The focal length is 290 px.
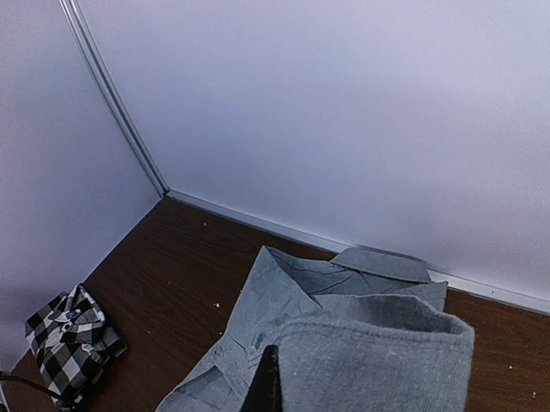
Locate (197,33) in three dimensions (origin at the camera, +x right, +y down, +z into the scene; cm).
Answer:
(-12.4, -25.7, 37.7)

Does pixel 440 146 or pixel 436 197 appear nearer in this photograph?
pixel 440 146

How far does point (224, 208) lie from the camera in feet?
2.209

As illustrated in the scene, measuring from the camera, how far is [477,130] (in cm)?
26.2

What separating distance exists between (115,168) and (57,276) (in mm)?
322

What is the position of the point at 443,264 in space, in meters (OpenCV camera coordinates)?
(0.270, 0.100, 0.421)

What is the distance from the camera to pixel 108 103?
0.612 metres

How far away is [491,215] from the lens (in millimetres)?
315

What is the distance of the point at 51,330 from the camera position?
17.15 inches

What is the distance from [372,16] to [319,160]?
226mm

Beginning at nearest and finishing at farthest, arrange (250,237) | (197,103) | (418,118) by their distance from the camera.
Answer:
(418,118) → (197,103) → (250,237)

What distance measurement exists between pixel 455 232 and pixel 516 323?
18.2 cm

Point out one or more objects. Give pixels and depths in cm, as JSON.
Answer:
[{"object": "checked shirt", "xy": [68, 339], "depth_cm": 40.7}]

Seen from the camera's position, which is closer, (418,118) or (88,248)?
(418,118)

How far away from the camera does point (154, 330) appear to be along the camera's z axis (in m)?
0.460

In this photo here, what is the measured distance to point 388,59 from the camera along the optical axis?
272 millimetres

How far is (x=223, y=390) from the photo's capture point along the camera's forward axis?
0.357 m

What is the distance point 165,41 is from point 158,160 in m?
0.363
